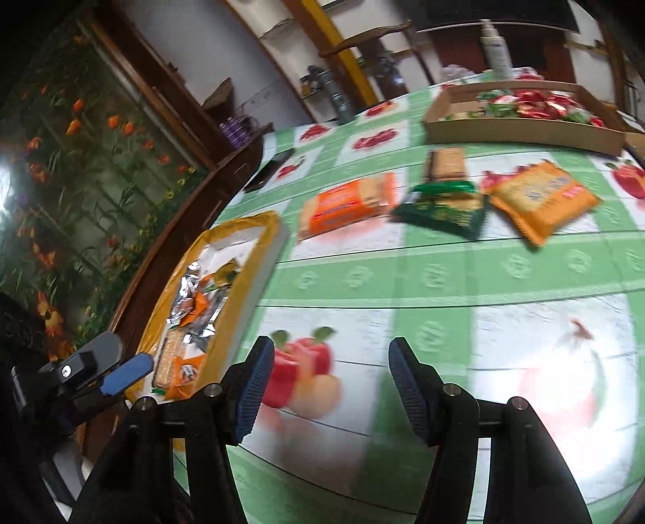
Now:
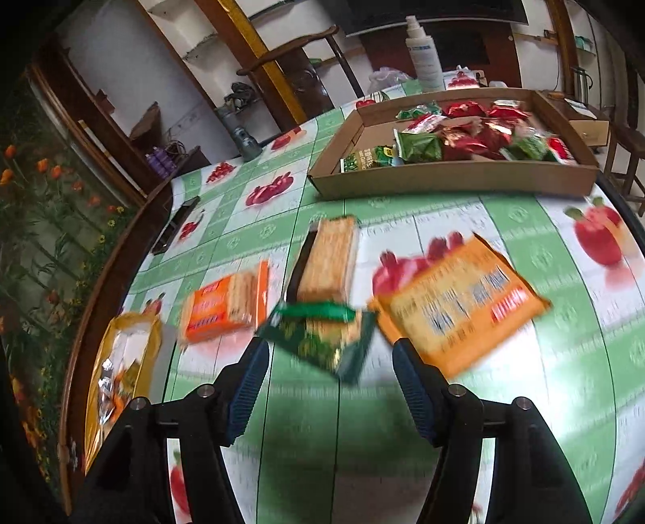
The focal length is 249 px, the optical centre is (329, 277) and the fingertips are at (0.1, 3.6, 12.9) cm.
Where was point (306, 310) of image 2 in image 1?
[444, 186]
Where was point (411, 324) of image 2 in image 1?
[516, 197]
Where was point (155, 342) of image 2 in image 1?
[271, 231]
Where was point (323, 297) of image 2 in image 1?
[455, 178]
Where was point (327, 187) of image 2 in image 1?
[437, 130]
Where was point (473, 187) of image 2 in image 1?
[542, 141]
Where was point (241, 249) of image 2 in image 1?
[357, 173]
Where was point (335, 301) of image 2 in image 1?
[464, 182]
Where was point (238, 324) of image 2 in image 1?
[371, 209]
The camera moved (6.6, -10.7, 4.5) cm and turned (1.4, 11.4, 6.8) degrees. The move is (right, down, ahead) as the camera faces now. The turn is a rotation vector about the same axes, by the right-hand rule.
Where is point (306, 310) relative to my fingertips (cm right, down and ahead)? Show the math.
In image 1: (444, 186)
Lens distortion: too large to triangulate
Depth by eye ≈ 16.4 cm
Right of the camera = (x − centre x) × depth ÷ focal length = (306 − 329) × 16.4 ÷ 249 = -1.5 cm
Down from the camera = (y − centre y) × depth ÷ focal length = (310 − 277) × 16.4 ÷ 249 = 2.2 cm
From the fingertips = (right, down, depth) − fingertips = (-1.5, 2.2, 16.4) − (0.1, 3.6, 12.9) = (-1.6, -1.4, 3.5) cm
Between the fingers? no
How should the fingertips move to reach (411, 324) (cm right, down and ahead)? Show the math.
In image 1: (516, 197)
Lens distortion: too large to triangulate
Depth by eye ≈ 14.0 cm
Right of the camera ≈ 4.9 cm
Down from the camera ≈ 2.8 cm
From the fingertips = (right, down, depth) − fingertips = (4.9, 2.8, 14.0) − (0.1, 3.6, 12.9) = (4.8, -0.8, 1.1) cm
Between the fingers? maybe
